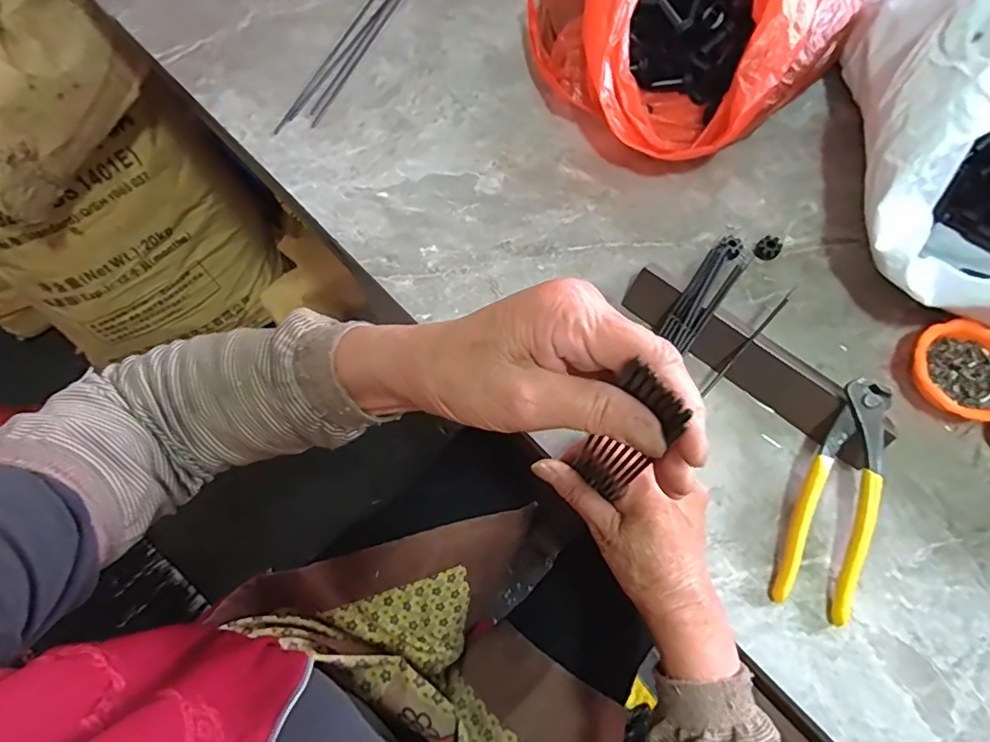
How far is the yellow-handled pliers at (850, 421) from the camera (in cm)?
37.8
